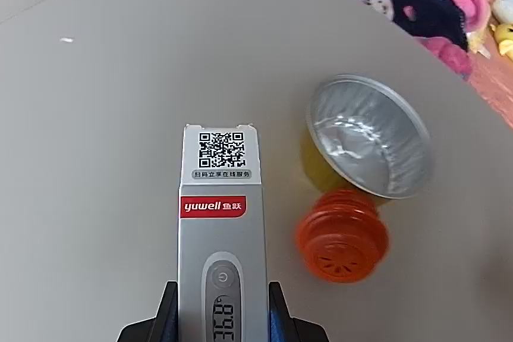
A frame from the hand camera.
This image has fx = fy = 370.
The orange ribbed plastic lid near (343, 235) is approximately four centimetres in width.
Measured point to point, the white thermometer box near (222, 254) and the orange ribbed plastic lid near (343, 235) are seven centimetres apart.
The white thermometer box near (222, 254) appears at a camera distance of eleven centimetres.
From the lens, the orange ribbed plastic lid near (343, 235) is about sixteen centimetres away.
